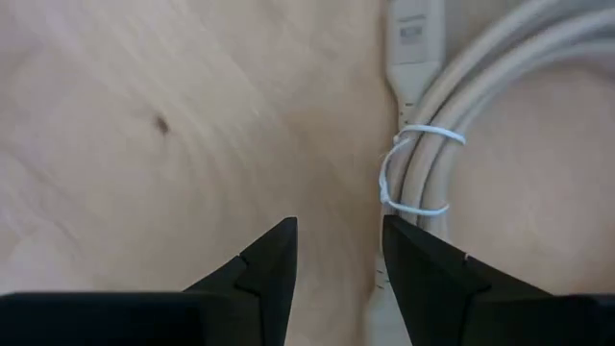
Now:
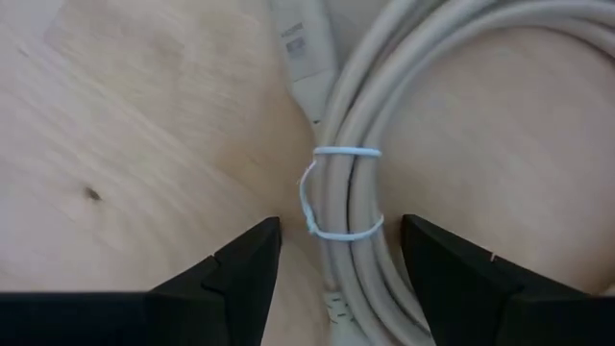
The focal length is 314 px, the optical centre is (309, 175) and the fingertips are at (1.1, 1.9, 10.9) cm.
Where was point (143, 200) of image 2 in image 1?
[209, 141]
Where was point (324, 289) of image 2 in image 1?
[377, 252]
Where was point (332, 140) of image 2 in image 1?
[427, 121]
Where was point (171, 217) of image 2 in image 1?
[232, 163]
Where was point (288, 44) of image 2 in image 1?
[403, 29]
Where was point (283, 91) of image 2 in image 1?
[377, 71]
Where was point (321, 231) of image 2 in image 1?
[392, 201]
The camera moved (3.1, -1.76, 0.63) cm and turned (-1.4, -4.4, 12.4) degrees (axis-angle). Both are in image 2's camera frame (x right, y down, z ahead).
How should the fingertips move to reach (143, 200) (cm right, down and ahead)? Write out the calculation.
Match in image 1: (209, 141)
Lens distortion: small
With the camera's turn undone = (209, 141) rotated by (1.4, 4.4, -12.4) degrees = (229, 153)
Parallax in x = 229 - 143 = 86 px
Pixels from centre = 229 - 309 = -80 px
Depth = (focal length * move right - pixels from centre * move ahead) / parallax = (314 * 3.1 - (-80) * 0.63) / 86 = (973.4 - (-50.4)) / 86 = 1023.8 / 86 = 11.9 cm
Right of the camera = (x - centre x) * depth / focal length = (143 - 309) * 11.9 / 314 = -6.3 cm
Down from the camera = (y - centre y) * depth / focal length = (200 - 175) * 11.9 / 314 = 0.9 cm
Offset = (right, down, depth) - fingertips = (-6.3, 0.9, 11.9) - (1.1, 1.9, 10.9) = (-7.4, -1.0, 1.0) cm
Would the fingertips close on that exact spot? no
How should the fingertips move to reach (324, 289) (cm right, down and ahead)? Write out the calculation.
Match in image 1: (377, 252)
Lens distortion: small
With the camera's turn undone = (377, 252) rotated by (1.4, 4.4, -12.4) degrees = (417, 226)
Parallax in x = 417 - 324 = 93 px
Pixels from centre = 417 - 309 = 108 px
Depth = (focal length * move right - pixels from centre * move ahead) / parallax = (314 * 3.1 - 108 * 0.63) / 93 = (973.4 - 68.04) / 93 = 905.36 / 93 = 9.7 cm
Right of the camera = (x - centre x) * depth / focal length = (324 - 309) * 9.7 / 314 = 0.5 cm
Down from the camera = (y - centre y) * depth / focal length = (289 - 175) * 9.7 / 314 = 3.5 cm
Offset = (right, down, depth) - fingertips = (0.5, 3.5, 9.7) - (1.1, 1.9, 10.9) = (-0.6, 1.6, -1.2) cm
Would the fingertips close on that exact spot? maybe
